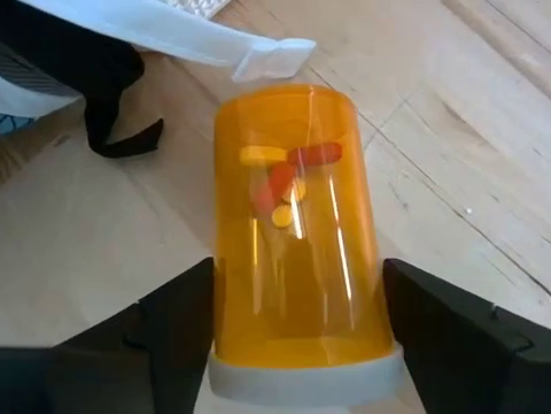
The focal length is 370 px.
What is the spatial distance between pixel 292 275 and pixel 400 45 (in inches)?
3.47

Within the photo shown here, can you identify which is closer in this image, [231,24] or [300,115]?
[300,115]

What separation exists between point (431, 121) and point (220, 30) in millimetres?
70

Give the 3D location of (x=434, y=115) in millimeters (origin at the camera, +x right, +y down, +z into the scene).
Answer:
(51, -29, 120)

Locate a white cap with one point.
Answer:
[307,383]

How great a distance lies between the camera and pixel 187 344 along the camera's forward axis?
76mm

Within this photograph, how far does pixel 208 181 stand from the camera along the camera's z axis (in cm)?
12.0

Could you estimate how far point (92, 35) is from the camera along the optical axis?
9.2 cm

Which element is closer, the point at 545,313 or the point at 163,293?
the point at 163,293

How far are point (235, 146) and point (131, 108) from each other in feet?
0.18

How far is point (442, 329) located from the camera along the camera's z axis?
0.250ft

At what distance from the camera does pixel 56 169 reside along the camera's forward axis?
0.12 meters

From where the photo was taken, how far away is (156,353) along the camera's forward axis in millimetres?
61

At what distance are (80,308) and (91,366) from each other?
0.282ft

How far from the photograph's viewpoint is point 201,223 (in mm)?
119

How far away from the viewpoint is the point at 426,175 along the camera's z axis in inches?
4.60

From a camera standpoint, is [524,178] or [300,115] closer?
[300,115]

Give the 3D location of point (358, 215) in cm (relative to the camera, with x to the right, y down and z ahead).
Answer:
(2.0, 0.2, 9.2)
